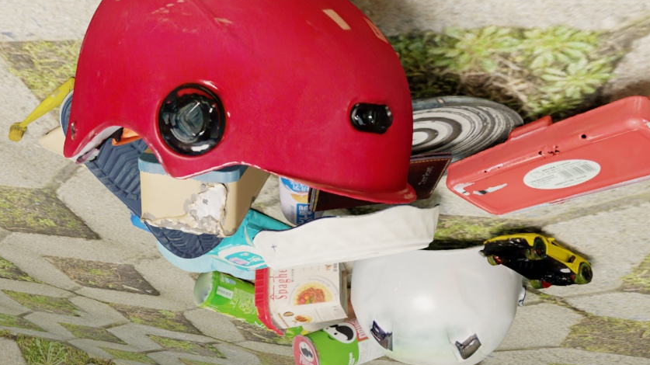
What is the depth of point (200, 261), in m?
1.075
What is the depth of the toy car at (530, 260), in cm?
82.8
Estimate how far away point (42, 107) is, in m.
0.767
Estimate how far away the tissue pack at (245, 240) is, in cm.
98.0
